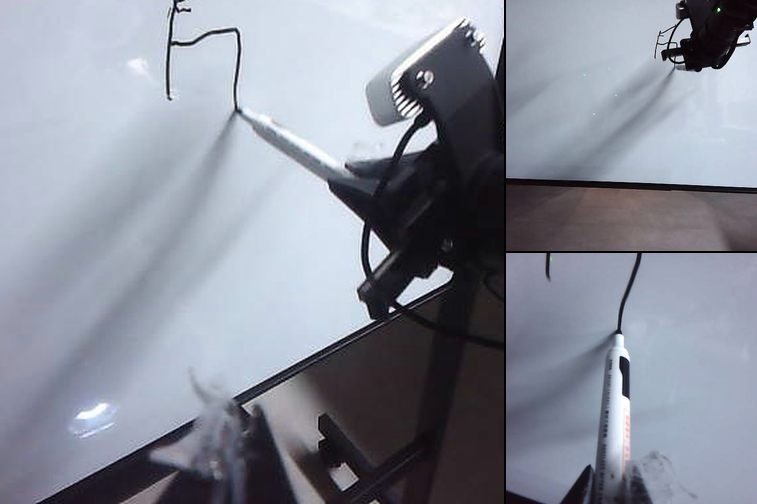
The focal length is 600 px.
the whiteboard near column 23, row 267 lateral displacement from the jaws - 0.18 meters to the left
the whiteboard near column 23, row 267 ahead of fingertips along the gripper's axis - 0.26 meters
